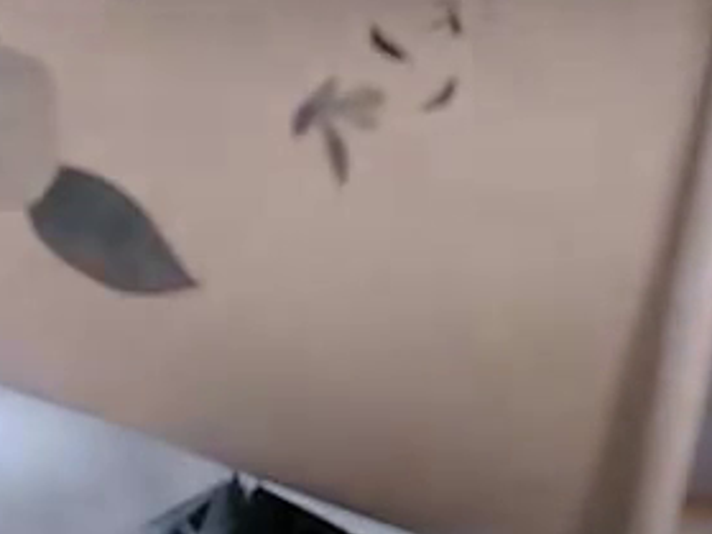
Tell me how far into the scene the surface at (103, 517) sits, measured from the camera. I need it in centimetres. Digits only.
13.5
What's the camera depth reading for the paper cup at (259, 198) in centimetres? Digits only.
9.0
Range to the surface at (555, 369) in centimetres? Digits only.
8.4
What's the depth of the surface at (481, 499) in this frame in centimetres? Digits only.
9.0
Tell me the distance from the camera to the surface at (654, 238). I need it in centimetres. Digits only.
8.1
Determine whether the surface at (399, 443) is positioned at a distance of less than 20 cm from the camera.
Yes
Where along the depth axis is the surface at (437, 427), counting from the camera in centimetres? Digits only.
8.9
